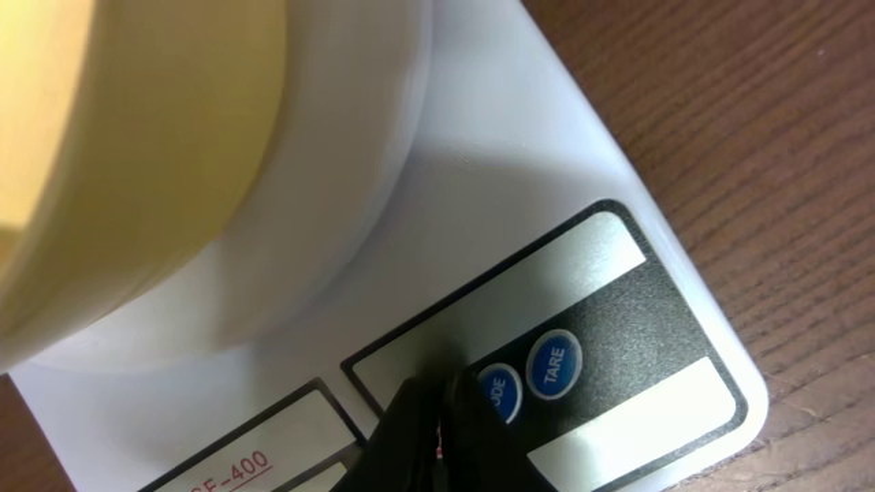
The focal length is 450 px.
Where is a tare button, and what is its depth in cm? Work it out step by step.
Pixel: (554, 362)
Opposite edges: (554, 330), (554, 398)
Span in pixels = 398 - 330 = 68 px
Real span ~ 1.5 cm
Distance = focal length * real span / span in pixels = 450 * 1.5 / 68 = 9.9 cm
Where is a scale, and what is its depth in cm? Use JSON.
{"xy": [521, 272], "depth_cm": 8.9}
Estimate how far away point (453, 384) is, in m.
0.089
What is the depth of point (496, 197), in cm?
8.8
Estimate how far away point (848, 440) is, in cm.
10.0
